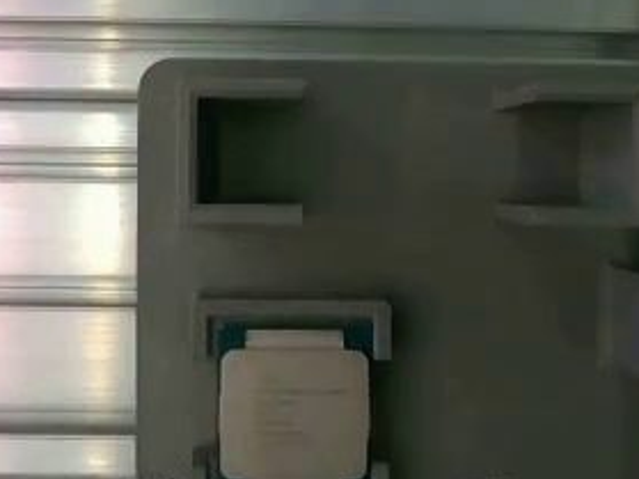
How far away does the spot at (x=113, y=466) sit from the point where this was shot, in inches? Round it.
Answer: The z-distance from the camera to the spot at (x=113, y=466) is 11 in.
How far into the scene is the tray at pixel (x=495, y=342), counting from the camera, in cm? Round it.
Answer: The tray at pixel (x=495, y=342) has a depth from the camera of 28 cm.
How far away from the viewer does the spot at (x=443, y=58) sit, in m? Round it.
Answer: The estimated depth of the spot at (x=443, y=58) from the camera is 0.28 m.
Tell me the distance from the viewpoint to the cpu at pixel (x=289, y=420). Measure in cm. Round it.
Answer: The cpu at pixel (x=289, y=420) appears at a camera distance of 26 cm.
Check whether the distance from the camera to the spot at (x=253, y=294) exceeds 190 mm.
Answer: yes
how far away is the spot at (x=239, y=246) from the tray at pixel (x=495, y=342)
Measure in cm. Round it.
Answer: The Euclidean distance from the tray at pixel (x=495, y=342) to the spot at (x=239, y=246) measures 8 cm.
